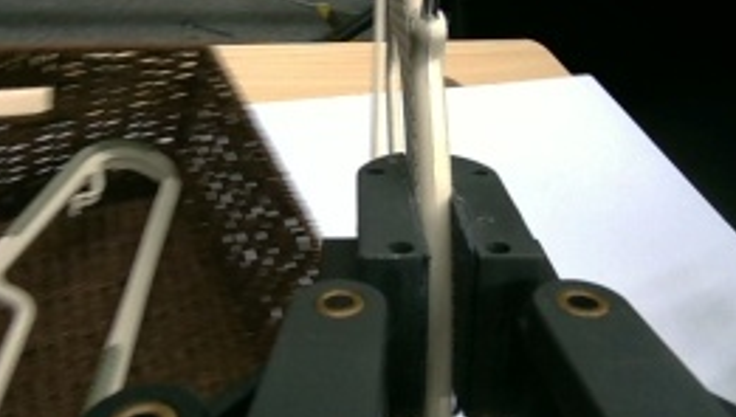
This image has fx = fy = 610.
Depth comparison of pixel x=266, y=215 and pixel x=463, y=145: the farther is pixel x=463, y=145.
Taking depth into account, pixel x=266, y=215 and pixel x=734, y=114 are 110.5 centimetres apart.
From the lens, pixel x=142, y=71 is about 35.0 centimetres away.
From pixel x=77, y=153 to pixel x=210, y=195 it is 7.9 centimetres.
Measured from the camera, pixel x=164, y=198 is 40.1 centimetres away.
